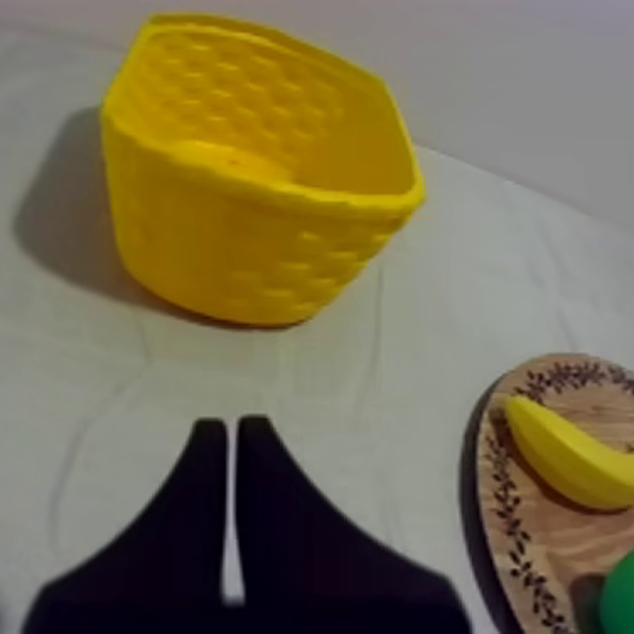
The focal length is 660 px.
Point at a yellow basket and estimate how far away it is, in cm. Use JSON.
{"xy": [247, 253], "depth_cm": 34.7}
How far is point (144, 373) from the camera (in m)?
0.36
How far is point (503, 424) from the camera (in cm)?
39.2
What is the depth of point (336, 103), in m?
0.49
